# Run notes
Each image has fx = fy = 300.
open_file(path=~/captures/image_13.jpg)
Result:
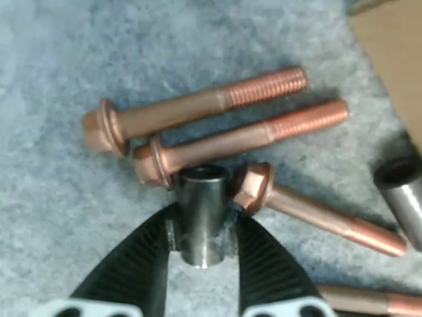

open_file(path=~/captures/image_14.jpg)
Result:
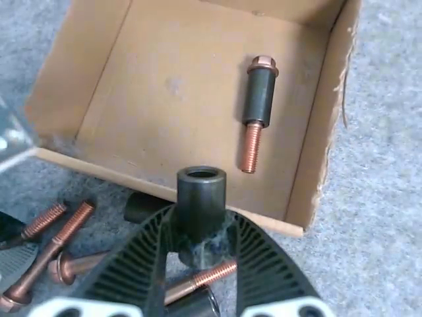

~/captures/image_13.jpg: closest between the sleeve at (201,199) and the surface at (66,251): The sleeve at (201,199)
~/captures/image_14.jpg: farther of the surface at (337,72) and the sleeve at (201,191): The surface at (337,72)
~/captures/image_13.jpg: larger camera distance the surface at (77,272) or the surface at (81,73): The surface at (77,272)
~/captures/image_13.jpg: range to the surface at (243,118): 0.11 metres
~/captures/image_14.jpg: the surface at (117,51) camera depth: 0.22 metres
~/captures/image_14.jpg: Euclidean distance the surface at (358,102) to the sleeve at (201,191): 0.15 metres
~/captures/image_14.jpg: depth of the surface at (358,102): 0.20 metres
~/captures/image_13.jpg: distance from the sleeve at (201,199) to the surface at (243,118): 0.03 metres
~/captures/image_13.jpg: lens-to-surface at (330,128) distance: 0.11 metres
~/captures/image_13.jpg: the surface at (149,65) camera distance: 0.10 metres
